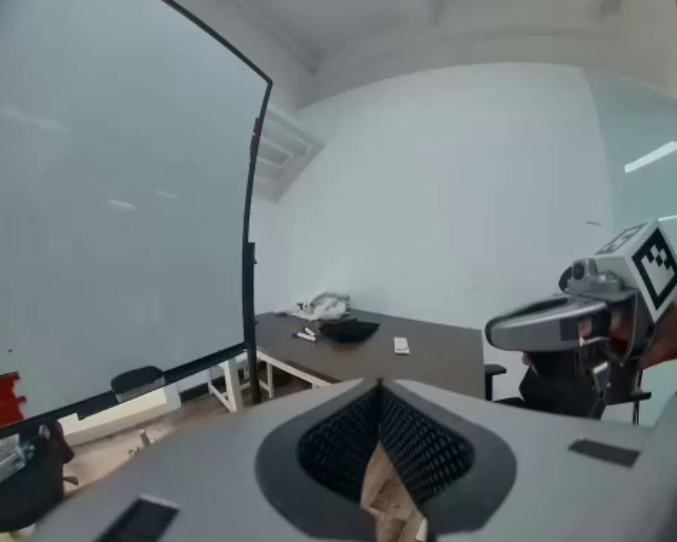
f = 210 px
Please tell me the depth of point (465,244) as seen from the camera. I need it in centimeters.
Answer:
107.5
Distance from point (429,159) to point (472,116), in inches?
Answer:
15.8
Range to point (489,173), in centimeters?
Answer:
97.8
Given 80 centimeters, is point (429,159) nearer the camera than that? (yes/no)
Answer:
no
